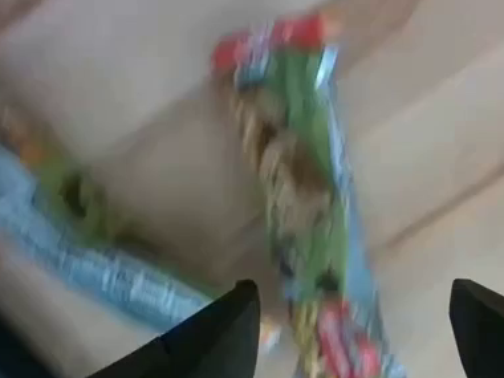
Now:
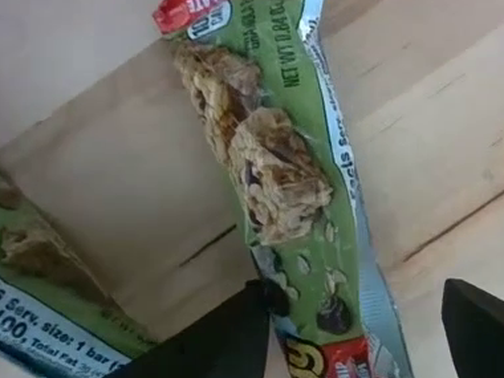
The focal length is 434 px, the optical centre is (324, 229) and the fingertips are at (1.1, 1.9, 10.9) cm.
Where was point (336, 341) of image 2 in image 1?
[327, 302]
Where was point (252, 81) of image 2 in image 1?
[280, 116]
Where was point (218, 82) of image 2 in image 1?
[255, 115]
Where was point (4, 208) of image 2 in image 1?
[98, 203]
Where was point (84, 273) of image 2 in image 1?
[160, 242]
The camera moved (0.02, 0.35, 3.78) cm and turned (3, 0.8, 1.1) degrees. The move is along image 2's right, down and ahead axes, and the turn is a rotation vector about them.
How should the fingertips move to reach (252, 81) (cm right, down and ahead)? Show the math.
In image 1: (280, 116)
Lens distortion: small
Corrected for the turn = (280, 116) rotated by (-3, -0.8, -1.1) degrees = (273, 141)
Shift in y = 141 - 81 = 60 px
Pixels from centre = 141 - 229 = -88 px
Depth = (focal length * move down - pixels from centre * move ahead) / shift = (434 * 0.35 - (-88) * 3.78) / 60 = (151.9 - (-332.64)) / 60 = 484.54 / 60 = 8.1 cm
Right of the camera = (x - centre x) * depth / focal length = (252 - 324) * 8.1 / 434 = -1.3 cm
Down from the camera = (y - centre y) * depth / focal length = (81 - 229) * 8.1 / 434 = -2.8 cm
Offset = (right, down, depth) - fingertips = (-1.3, -2.8, 8.1) - (1.1, 1.9, 10.9) = (-2.4, -4.7, -2.8) cm
Would closing now pinch that exact spot? no
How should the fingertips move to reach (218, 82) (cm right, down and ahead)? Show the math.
In image 1: (255, 115)
Lens distortion: small
Corrected for the turn = (255, 115) rotated by (-3, -0.8, -1.1) degrees = (248, 140)
Shift in y = 140 - 82 = 58 px
Pixels from centre = 140 - 229 = -89 px
Depth = (focal length * move down - pixels from centre * move ahead) / shift = (434 * 0.35 - (-89) * 3.78) / 58 = (151.9 - (-336.42)) / 58 = 488.32 / 58 = 8.4 cm
Right of the camera = (x - centre x) * depth / focal length = (218 - 324) * 8.4 / 434 = -2.1 cm
Down from the camera = (y - centre y) * depth / focal length = (82 - 229) * 8.4 / 434 = -2.8 cm
Offset = (right, down, depth) - fingertips = (-2.1, -2.8, 8.4) - (1.1, 1.9, 10.9) = (-3.2, -4.7, -2.5) cm
Would closing now pinch that exact spot? no
